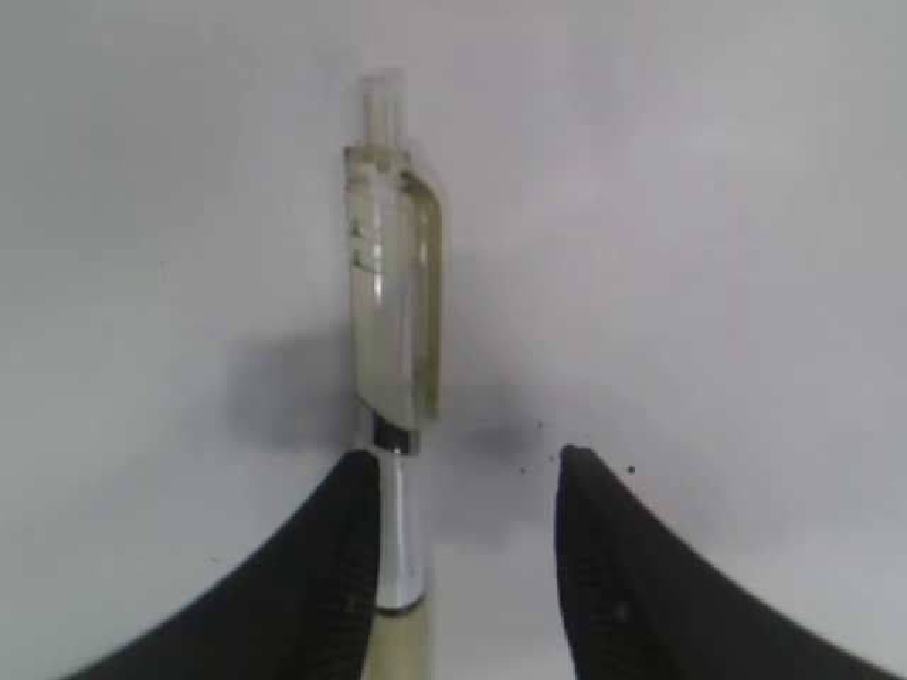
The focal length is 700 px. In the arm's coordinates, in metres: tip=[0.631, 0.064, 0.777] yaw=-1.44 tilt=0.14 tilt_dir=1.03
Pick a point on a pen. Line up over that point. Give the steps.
Pen: pixel (396, 354)
Where the gripper would land: (473, 467)
Error right in the image ~ -0.013 m
Error up in the image ~ 0.025 m
Image right, in the arm's axes = (cos(yaw), sin(yaw)) = (cos(-1.44), sin(-1.44)) = (0.130, -0.991)
Image up, in the arm's axes = (-sin(yaw), cos(yaw)) = (0.991, 0.130)
Move = error right * image right + error up * image up = -0.013 * (0.130, -0.991) + 0.025 * (0.991, 0.130) = (0.023, 0.016) m
New position = tip + move = (0.631, 0.064) + (0.023, 0.016) = (0.654, 0.080) m
Distance to move = sqrt(0.023**2 + 0.016**2) = 0.028 m
Lined up before moving (within 0.02 m)? 0.028 >= 0.02, so no
